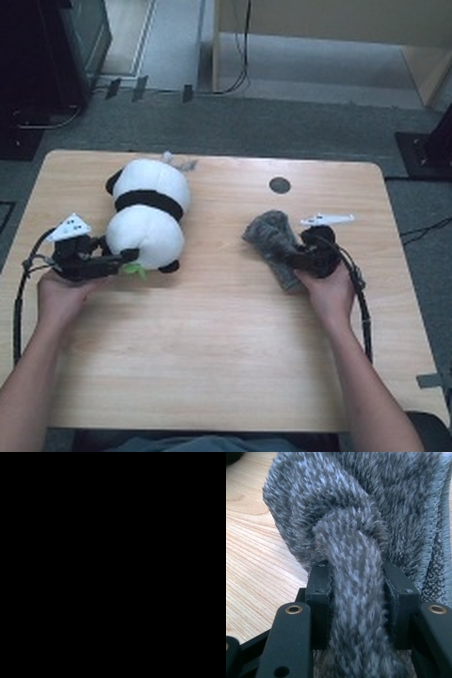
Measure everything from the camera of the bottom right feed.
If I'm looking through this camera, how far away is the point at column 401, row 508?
0.101 m
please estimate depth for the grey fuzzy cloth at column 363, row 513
0.085 m
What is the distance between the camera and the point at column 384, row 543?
0.092 m
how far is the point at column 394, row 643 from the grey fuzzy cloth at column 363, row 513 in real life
0.052 m
